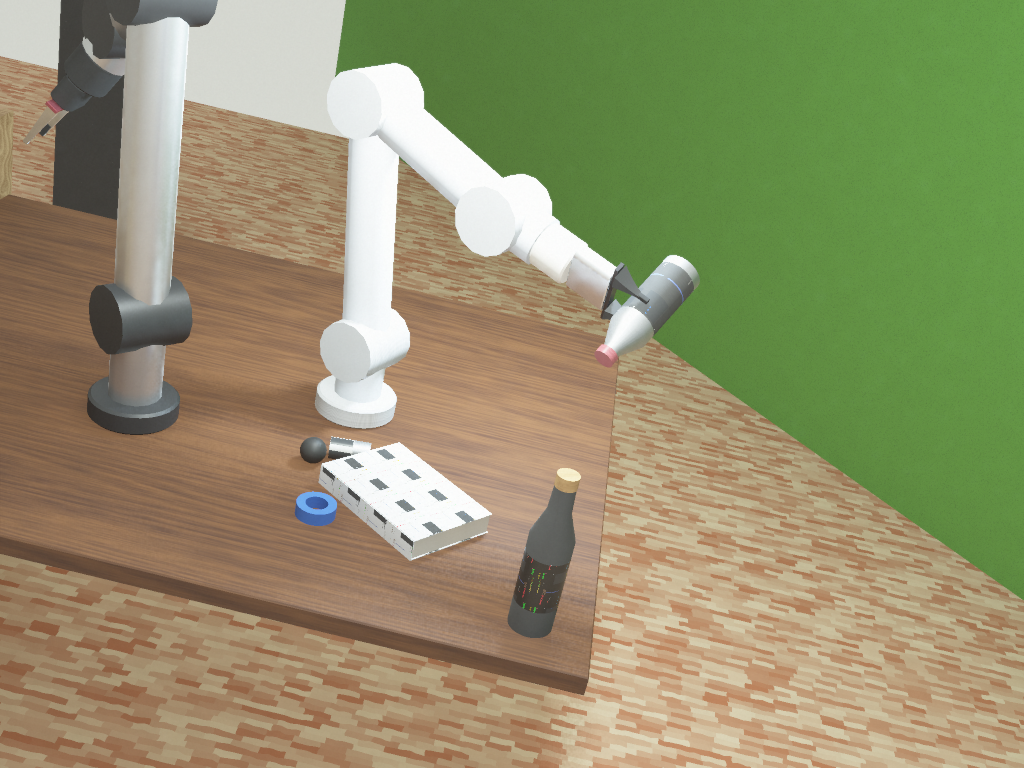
Need depth of the ball near (313, 450) from the camera. Report lengths in metres.

1.83

Is pixel (174, 764) further back in the scene than pixel (155, 244)? Yes or no?

Yes

Let me know how far beyond the bottle near (651, 314) pixel (432, 447) sits along the viewing direction. Report lengths in metres.

0.29

What is the depth value of the battery near (346, 448) in metres?

1.86

Pixel (375, 474) or pixel (240, 226), which one's closer?

pixel (375, 474)

Estimate the camera's range to pixel (306, 449). Report lengths in metres.

1.83

Along the viewing direction, how far away is pixel (274, 457) in metres?

1.85

How far do you reckon the bottle near (651, 314) is from the ball near (313, 450) in metres?

0.54

